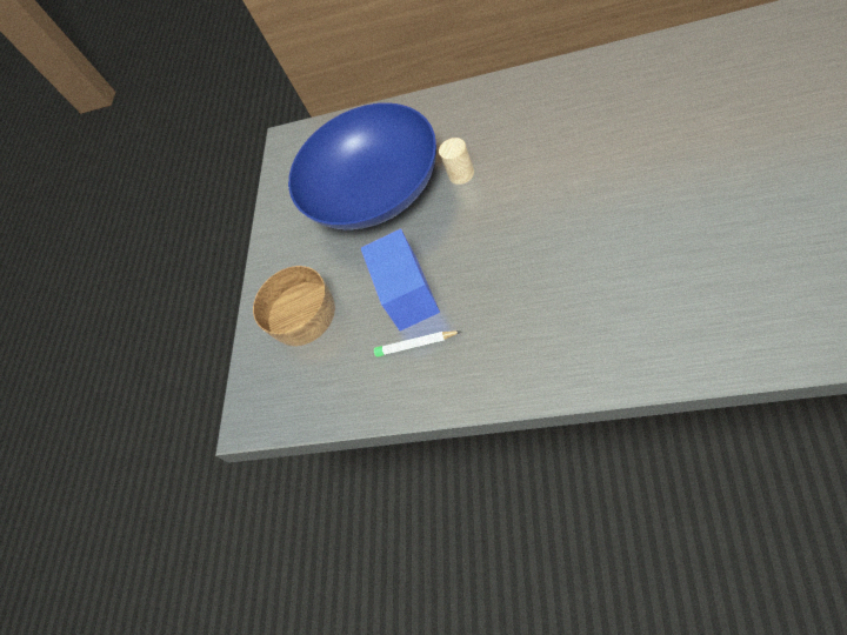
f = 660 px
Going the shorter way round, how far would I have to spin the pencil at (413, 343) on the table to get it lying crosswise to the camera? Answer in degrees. 6°
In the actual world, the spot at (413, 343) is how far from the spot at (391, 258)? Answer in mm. 96 millimetres
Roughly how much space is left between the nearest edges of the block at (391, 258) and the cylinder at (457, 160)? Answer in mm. 114 millimetres
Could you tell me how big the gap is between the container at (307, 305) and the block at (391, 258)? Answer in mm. 56 millimetres
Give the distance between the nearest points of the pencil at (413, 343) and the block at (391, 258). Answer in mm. 17 millimetres
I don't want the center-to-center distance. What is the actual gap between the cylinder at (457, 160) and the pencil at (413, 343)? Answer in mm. 209 millimetres
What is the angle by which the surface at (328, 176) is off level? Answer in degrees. 33°
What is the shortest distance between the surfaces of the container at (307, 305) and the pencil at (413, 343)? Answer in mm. 72 millimetres
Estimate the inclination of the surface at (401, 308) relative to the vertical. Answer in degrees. 0°
